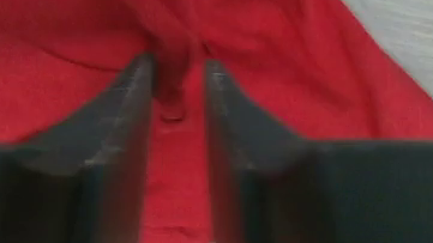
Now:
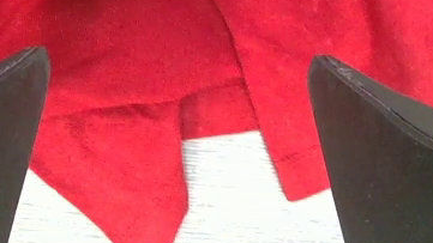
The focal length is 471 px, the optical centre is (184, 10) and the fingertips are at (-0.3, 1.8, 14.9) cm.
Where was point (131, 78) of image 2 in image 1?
[176, 209]
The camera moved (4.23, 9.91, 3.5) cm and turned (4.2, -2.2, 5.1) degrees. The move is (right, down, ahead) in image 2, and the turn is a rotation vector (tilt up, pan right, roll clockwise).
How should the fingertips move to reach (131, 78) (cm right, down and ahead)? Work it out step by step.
In image 1: (176, 209)
Lens distortion: small
Corrected for the turn = (176, 209) rotated by (-4.2, 2.2, -5.1) degrees = (214, 250)
Shift in y = 250 - 78 = 172 px
Pixels from centre = 250 - 10 = 240 px
Depth = (focal length * move down - pixels from centre * move ahead) / shift = (471 * 9.91 - 240 * 3.5) / 172 = (4667.61 - 840) / 172 = 3827.61 / 172 = 22.3 cm
Right of the camera = (x - centre x) * depth / focal length = (131 - 184) * 22.3 / 471 = -2.5 cm
Down from the camera = (y - centre y) * depth / focal length = (78 - 10) * 22.3 / 471 = 3.2 cm
From the fingertips = (right, down, depth) - fingertips = (-2.5, 3.2, 22.3) - (-0.3, 1.8, 14.9) = (-2.2, 1.4, 7.4) cm
Between the fingers? no
